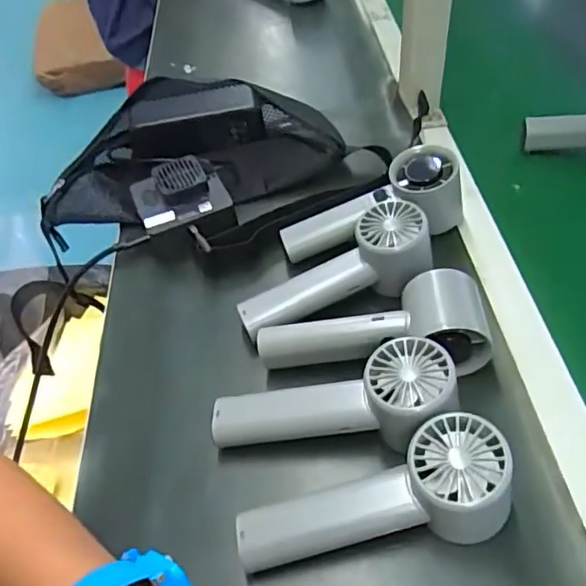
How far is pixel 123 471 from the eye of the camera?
0.406 meters

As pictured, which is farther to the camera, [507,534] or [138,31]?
[138,31]

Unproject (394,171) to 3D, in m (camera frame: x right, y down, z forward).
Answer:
(0.087, -0.103, 0.476)

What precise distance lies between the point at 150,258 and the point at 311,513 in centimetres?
28.4

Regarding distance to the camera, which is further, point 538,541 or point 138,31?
point 138,31

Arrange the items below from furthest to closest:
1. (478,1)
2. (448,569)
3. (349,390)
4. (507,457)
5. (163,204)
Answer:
(478,1), (163,204), (349,390), (448,569), (507,457)

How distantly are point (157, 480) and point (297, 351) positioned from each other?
0.417ft

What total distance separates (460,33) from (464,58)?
0.048 m

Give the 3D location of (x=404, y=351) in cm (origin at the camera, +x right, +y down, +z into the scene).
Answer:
(7.0, 3.7, 35.5)

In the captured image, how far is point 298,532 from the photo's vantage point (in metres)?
0.322

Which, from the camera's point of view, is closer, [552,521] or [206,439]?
[552,521]

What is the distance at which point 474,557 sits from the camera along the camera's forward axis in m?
0.320

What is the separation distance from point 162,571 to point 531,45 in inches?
45.68

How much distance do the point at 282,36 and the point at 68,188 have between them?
1.543 ft

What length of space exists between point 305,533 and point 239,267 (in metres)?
0.247

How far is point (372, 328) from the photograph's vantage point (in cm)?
38.9

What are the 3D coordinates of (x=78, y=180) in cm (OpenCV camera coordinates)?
(-20.7, -11.0, 57.5)

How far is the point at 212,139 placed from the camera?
606mm

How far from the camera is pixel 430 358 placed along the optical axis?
1.123 feet

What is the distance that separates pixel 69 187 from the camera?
1.894ft

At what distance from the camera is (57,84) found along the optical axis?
228.5 centimetres

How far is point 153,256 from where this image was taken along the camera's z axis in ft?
1.705

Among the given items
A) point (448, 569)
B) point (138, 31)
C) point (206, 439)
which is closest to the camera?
point (448, 569)
